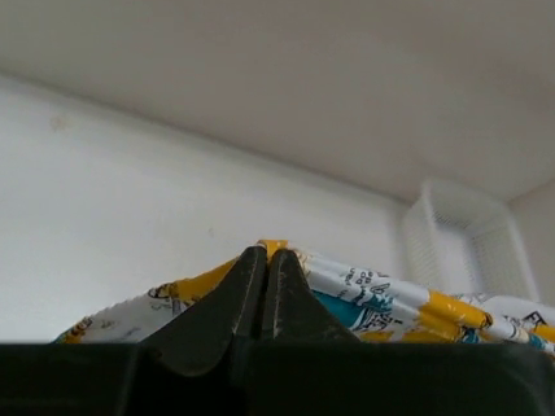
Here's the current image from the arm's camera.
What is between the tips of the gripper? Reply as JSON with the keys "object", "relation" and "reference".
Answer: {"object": "patterned cloth", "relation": "between", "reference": "gripper tips"}
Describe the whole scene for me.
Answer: A black gripper at the bottom of the view is on a piece of fabric with a white, yellow and teal print and dark markings. Behind it is a pale surface, with a white basket-like container on the right. The picture is slightly blurry and the background is plain.
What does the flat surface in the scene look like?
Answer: It is a plain, pale white surface with a faint mark on it.
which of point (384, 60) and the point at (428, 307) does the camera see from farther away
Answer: point (384, 60)
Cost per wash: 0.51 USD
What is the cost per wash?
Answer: The cost per wash is 0.51 USD.
